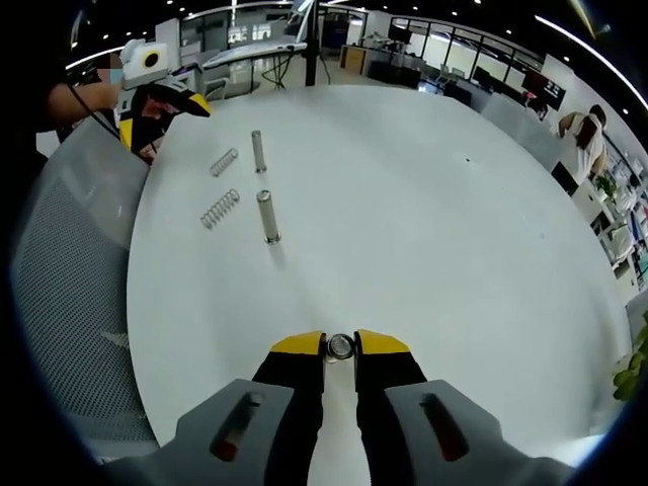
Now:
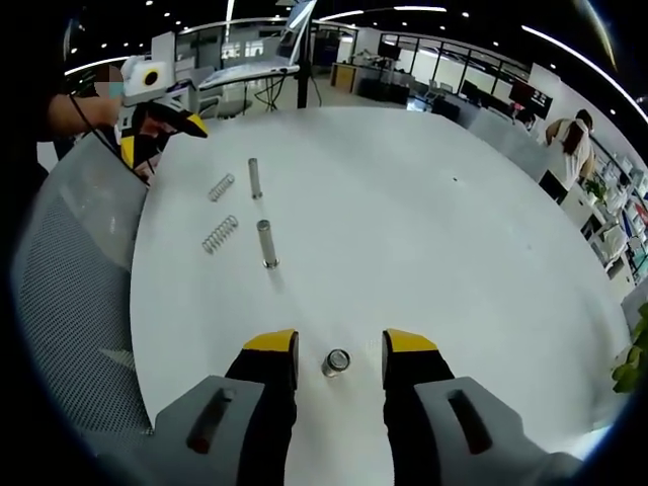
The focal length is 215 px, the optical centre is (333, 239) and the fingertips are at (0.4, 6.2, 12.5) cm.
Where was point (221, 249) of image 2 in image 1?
[221, 224]
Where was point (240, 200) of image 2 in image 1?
[243, 175]
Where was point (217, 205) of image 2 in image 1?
[218, 179]
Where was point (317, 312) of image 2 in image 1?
[320, 290]
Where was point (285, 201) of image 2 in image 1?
[289, 177]
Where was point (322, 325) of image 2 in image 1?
[325, 305]
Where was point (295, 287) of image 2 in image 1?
[297, 262]
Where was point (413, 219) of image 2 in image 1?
[424, 198]
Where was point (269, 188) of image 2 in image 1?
[274, 162]
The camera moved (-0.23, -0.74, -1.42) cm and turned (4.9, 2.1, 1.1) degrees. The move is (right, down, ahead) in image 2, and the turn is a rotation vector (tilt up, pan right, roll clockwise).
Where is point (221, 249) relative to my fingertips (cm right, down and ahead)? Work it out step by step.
In image 1: (221, 224)
Lens distortion: small
With the camera's turn undone = (221, 224) rotated by (-4.9, -2.1, -1.1) degrees = (211, 245)
Shift in x = 211 - 221 = -10 px
Pixels from centre = 211 - 333 = -122 px
Depth = (focal length * move right - pixels from centre * move ahead) / shift = (215 * (-0.23) - (-122) * (-1.42)) / (-10) = (-49.45 - 173.24) / (-10) = -222.69 / (-10) = 22.3 cm
Right of the camera ~ -12.8 cm
Down from the camera ~ 1.1 cm
From the fingertips = (right, down, depth) - fingertips = (-12.8, 1.1, 22.3) - (0.4, 6.2, 12.5) = (-13.2, -5.1, 9.8) cm
Between the fingers? no
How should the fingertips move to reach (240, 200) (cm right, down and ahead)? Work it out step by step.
In image 1: (243, 175)
Lens distortion: small
With the camera's turn undone = (243, 175) rotated by (-4.9, -2.1, -1.1) degrees = (235, 195)
Shift in x = 235 - 240 = -5 px, too small to triangulate
Depth by eye ~ 27.8 cm
Right of the camera ~ -13.0 cm
Down from the camera ~ -5.4 cm
From the fingertips = (right, down, depth) - fingertips = (-13.0, -5.4, 27.8) - (0.4, 6.2, 12.5) = (-13.4, -11.6, 15.3) cm
Between the fingers? no
